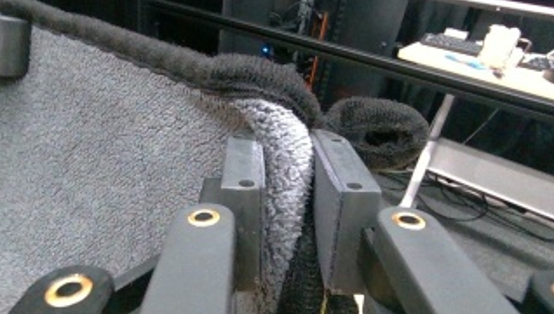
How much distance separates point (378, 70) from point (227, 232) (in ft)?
3.192

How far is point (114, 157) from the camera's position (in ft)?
0.415

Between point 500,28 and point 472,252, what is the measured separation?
889 millimetres

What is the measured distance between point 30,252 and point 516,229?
1943 mm

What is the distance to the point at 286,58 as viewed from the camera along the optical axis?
1.872m

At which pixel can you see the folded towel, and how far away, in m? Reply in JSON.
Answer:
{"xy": [75, 166], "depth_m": 0.138}

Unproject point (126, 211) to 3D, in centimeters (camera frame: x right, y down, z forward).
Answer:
(-4.9, 1.8, 12.1)

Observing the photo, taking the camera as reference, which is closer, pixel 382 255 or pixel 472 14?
pixel 382 255

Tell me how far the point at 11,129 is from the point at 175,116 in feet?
0.306

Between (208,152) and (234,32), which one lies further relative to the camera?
(234,32)

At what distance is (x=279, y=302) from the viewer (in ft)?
0.273

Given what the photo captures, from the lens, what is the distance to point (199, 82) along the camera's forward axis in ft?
0.357

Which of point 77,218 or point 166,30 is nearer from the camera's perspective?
point 77,218

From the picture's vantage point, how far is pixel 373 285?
0.073 meters

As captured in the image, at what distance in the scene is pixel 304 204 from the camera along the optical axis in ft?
0.292

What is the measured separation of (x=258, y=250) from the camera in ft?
0.254

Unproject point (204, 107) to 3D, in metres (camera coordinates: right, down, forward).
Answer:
(-0.021, -0.014, 0.107)

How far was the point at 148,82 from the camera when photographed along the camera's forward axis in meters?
0.122
